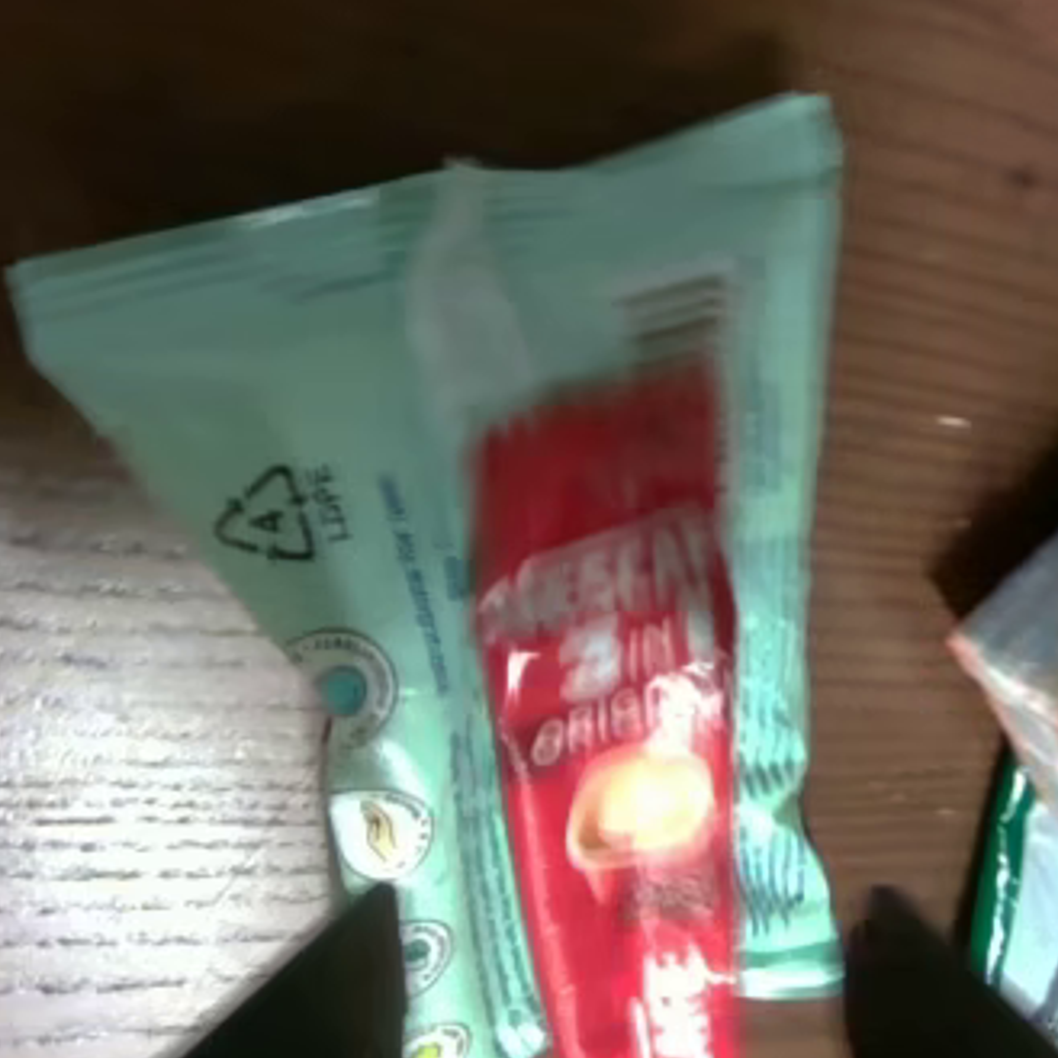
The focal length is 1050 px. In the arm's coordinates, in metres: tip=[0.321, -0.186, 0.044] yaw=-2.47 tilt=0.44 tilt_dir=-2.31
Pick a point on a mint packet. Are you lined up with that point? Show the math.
Mint packet: pixel (213, 329)
Where the gripper would land: (518, 802)
Gap right in the image ≈ -0.024 m
Gap up in the image ≈ 0.051 m
Image right, in the arm's axes = (cos(yaw), sin(yaw)) = (cos(-2.47), sin(-2.47)) = (-0.783, -0.622)
Image up, in the arm's axes = (-sin(yaw), cos(yaw)) = (0.622, -0.783)
Move = gap right × image right + gap up × image up = -0.024 × (-0.783, -0.622) + 0.051 × (0.622, -0.783) = (0.051, -0.025) m
Goal = tip + move = (0.321, -0.186) + (0.051, -0.025) = (0.372, -0.211) m
Distance to move = √(0.051² + (-0.025)²) = 0.057 m
Lined up (within 0.02 m)? 0.057 ≥ 0.02, so no
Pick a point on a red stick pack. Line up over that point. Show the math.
Red stick pack: pixel (599, 561)
Where the gripper would land: (518, 802)
Gap right in the image ≈ 0.010 m
Gap up in the image ≈ 0.027 m
Image right, in the arm's axes = (cos(yaw), sin(yaw)) = (cos(-2.47), sin(-2.47)) = (-0.783, -0.622)
Image up, in the arm's axes = (-sin(yaw), cos(yaw)) = (0.622, -0.783)
Move = gap right × image right + gap up × image up = 0.010 × (-0.783, -0.622) + 0.027 × (0.622, -0.783) = (0.009, -0.027) m
Goal = tip + move = (0.321, -0.186) + (0.009, -0.027) = (0.330, -0.213) m
Distance to move = √(0.009² + (-0.027)²) = 0.028 m
Lined up before the move (within 0.02 m)? 0.028 ≥ 0.02, so no
